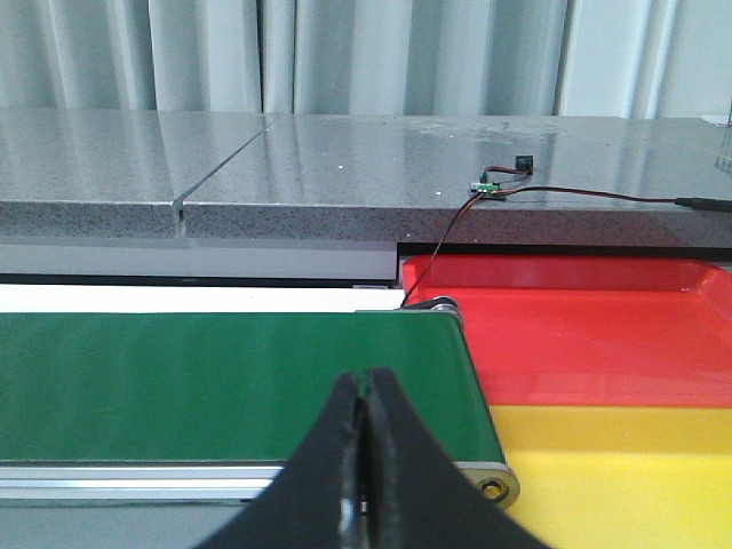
- L/R offset from the fingertips to the red tray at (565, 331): right by 18 cm
- the red tray forward separation from the jaw tips along the approach axis: 37 cm
